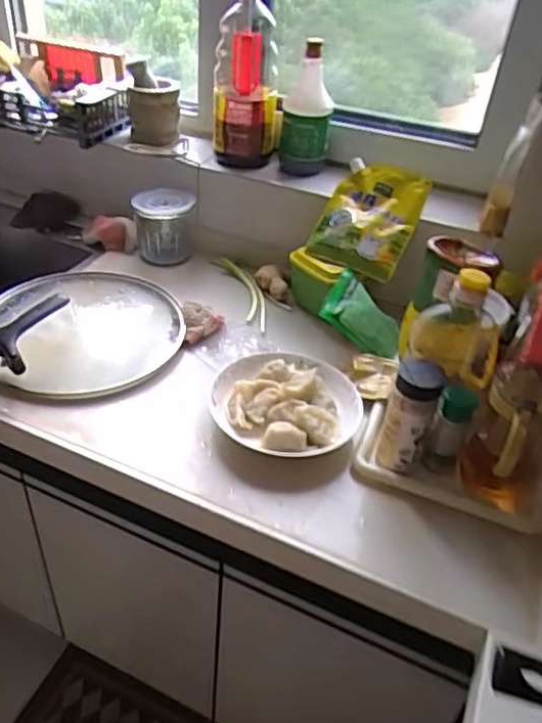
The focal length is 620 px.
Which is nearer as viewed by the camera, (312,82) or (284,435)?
(284,435)

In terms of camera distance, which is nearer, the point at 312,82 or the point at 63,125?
the point at 312,82

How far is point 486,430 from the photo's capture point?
0.796 m

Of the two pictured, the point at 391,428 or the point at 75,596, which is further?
the point at 75,596

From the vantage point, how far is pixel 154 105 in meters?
1.201

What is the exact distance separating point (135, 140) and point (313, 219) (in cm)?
40.9

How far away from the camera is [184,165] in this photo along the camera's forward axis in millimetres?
1225

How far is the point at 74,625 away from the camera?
1.239 metres

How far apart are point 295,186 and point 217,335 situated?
1.084ft

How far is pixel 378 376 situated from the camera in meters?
0.940

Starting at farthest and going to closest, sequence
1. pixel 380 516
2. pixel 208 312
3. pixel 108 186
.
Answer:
pixel 108 186 > pixel 208 312 > pixel 380 516

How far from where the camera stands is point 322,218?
3.633 ft

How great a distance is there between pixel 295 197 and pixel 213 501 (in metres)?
0.629

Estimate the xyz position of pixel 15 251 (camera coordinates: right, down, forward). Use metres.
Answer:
(-0.577, -0.250, 1.375)

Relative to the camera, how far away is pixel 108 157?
4.144ft

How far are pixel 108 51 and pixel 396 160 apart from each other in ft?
2.295

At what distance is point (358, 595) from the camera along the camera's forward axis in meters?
0.704

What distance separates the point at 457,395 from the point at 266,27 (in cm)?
71.4

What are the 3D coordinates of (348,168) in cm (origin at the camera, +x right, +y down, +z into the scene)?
(14.4, -36.3, 118.0)

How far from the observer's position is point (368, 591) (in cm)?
69.4

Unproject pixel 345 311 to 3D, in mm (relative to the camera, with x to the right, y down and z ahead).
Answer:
(114, -77, 970)

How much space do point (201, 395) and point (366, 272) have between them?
0.354m

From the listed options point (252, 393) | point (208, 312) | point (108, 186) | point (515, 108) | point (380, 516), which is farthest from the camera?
point (108, 186)
